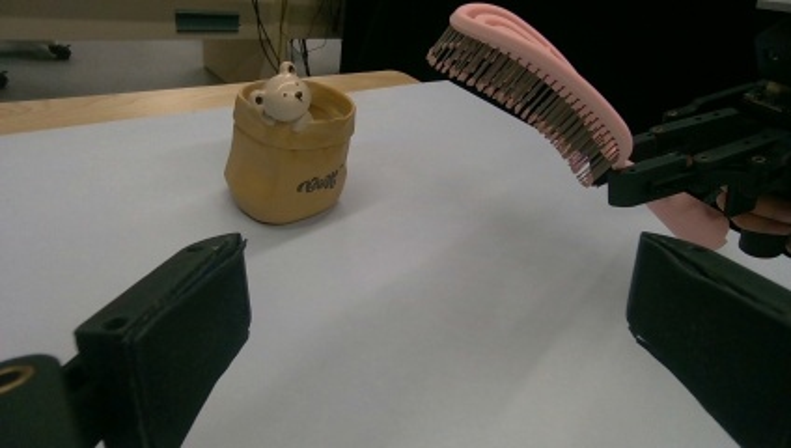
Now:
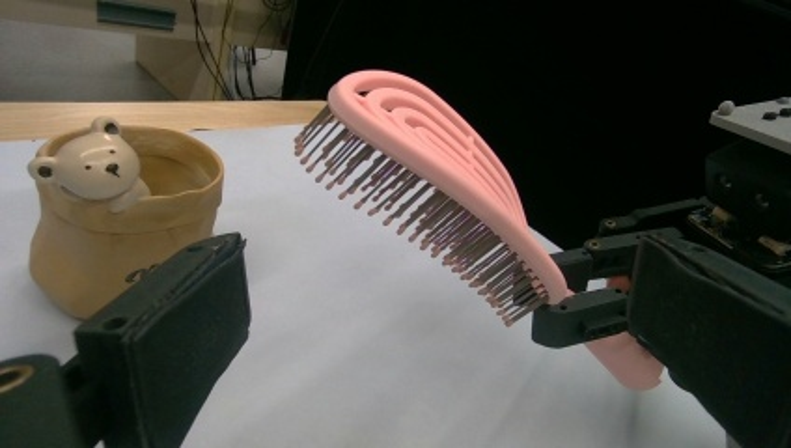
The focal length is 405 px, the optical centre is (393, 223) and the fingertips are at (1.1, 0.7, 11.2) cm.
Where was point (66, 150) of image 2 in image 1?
[269, 84]
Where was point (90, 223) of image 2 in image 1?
[278, 141]
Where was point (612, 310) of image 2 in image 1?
[675, 169]
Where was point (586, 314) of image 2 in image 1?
[652, 174]
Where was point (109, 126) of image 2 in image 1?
[290, 67]
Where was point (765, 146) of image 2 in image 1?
out of view
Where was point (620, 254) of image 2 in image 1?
[681, 135]
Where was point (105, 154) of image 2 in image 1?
[293, 85]
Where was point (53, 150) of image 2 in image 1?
[258, 87]
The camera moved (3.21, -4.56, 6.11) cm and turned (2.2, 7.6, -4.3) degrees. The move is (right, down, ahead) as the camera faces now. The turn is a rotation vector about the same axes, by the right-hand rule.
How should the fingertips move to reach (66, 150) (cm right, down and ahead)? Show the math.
Match in image 1: (269, 84)
Lens distortion: small
With the camera's turn undone = (269, 84) rotated by (-2.2, -7.6, 4.3) degrees = (220, 84)
Parallax in x = 220 - 66 = 154 px
Pixels from centre = 220 - 393 = -173 px
Depth = (focal length * move right - pixels from centre * move ahead) / parallax = (405 * 3.21 - (-173) * 6.11) / 154 = (1300.05 - (-1057.03)) / 154 = 2357.08 / 154 = 15.3 cm
Right of the camera ~ -12.5 cm
Down from the camera ~ -2.8 cm
Offset = (right, down, depth) - fingertips = (-12.5, -2.8, 15.3) - (1.1, 0.7, 11.2) = (-13.6, -3.5, 4.1) cm
Between the fingers? no
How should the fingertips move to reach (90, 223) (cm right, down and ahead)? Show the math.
Match in image 1: (278, 141)
Lens distortion: small
With the camera's turn undone = (278, 141) rotated by (-2.2, -7.6, 4.3) degrees = (225, 143)
Parallax in x = 225 - 90 = 135 px
Pixels from centre = 225 - 393 = -168 px
Depth = (focal length * move right - pixels from centre * move ahead) / parallax = (405 * 3.21 - (-168) * 6.11) / 135 = (1300.05 - (-1026.48)) / 135 = 2326.53 / 135 = 17.2 cm
Right of the camera ~ -13.0 cm
Down from the camera ~ 0.0 cm
Offset = (right, down, depth) - fingertips = (-13.0, 0.0, 17.2) - (1.1, 0.7, 11.2) = (-14.1, -0.7, 6.0) cm
Between the fingers? no
